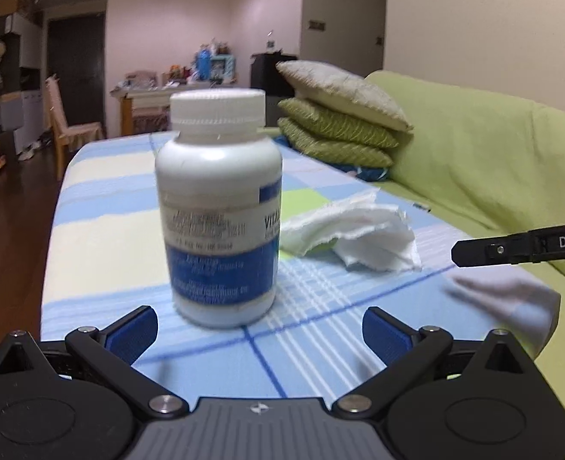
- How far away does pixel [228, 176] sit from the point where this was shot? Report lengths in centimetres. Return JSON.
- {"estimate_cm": 16.3}
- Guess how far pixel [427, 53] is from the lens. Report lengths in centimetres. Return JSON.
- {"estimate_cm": 148.4}
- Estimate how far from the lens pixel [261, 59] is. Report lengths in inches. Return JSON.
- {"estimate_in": 99.1}
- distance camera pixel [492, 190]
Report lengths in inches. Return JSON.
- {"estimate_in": 39.5}
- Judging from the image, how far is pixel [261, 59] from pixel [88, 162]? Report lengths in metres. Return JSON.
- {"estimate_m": 2.383}
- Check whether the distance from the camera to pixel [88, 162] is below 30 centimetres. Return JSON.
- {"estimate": false}
